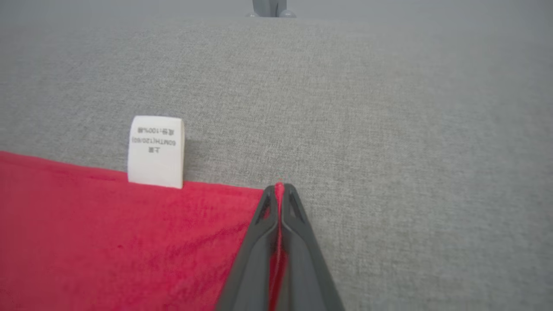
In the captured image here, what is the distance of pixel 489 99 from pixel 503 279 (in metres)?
0.101

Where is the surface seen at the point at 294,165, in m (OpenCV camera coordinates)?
(0.009, -0.003, 0.103)

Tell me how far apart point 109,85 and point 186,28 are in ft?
0.302

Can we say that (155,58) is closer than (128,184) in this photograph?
No

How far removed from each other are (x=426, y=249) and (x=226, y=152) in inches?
3.81

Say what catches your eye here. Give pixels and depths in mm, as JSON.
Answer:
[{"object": "label", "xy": [156, 150], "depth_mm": 95}]

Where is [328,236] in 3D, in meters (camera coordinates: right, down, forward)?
(0.021, 0.026, 0.085)

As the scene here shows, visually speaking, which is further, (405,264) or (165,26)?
(165,26)

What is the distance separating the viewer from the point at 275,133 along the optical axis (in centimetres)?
11.4

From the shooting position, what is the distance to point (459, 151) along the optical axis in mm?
102

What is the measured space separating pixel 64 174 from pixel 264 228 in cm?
10.7

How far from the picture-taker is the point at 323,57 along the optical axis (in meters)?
0.151

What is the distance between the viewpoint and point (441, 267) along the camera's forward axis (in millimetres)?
77

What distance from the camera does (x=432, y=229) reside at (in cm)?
8.4

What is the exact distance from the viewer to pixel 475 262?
7.8 cm

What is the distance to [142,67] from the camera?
0.528ft

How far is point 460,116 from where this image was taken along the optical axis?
0.113m

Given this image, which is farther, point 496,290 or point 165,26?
point 165,26
